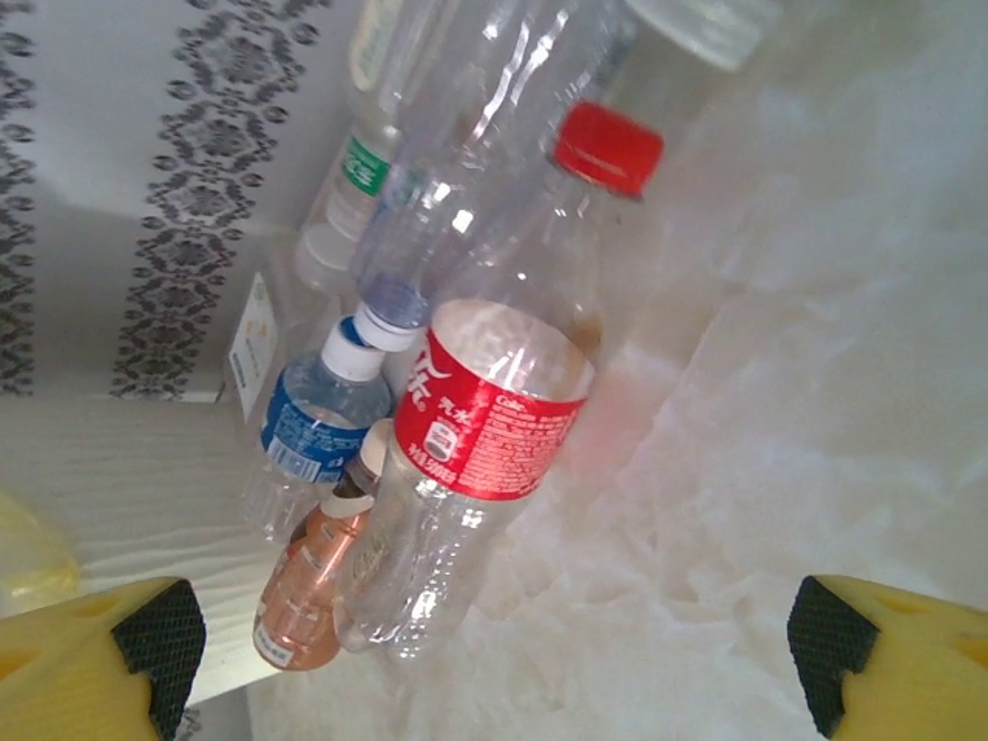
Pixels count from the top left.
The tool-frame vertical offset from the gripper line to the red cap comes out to 2.2in up.
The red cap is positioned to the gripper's right.
